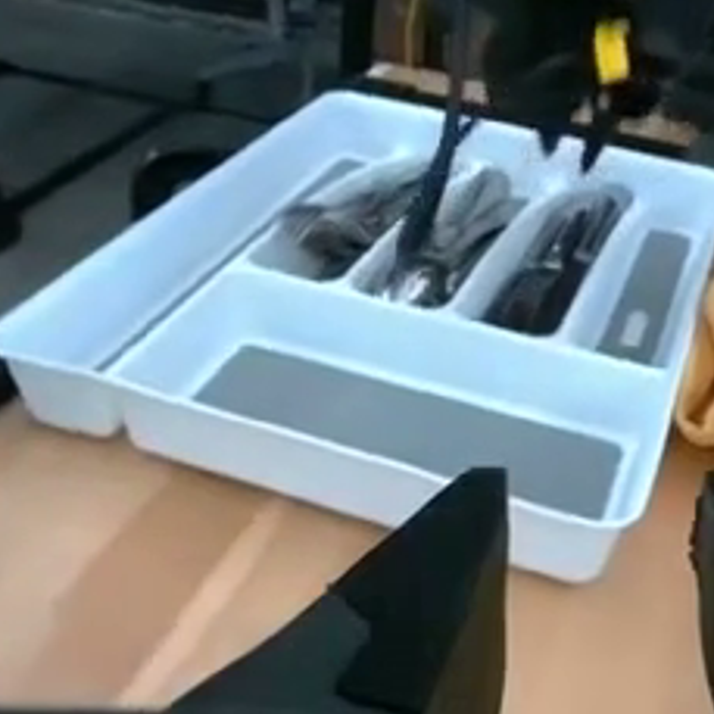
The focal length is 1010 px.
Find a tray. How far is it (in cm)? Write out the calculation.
Location: (335, 394)
Endpoints: (128, 229), (674, 385)
Span in pixels = √((674 − 128)² + (385 − 229)²) = 568 px
Actual span ≈ 30.2 cm
Depth = focal length × actual span / span in pixels = 1010 × 30.2 / 568 = 53.7 cm
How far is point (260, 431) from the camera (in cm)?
42.1
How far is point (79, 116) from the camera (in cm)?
301.7
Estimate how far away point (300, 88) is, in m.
3.365
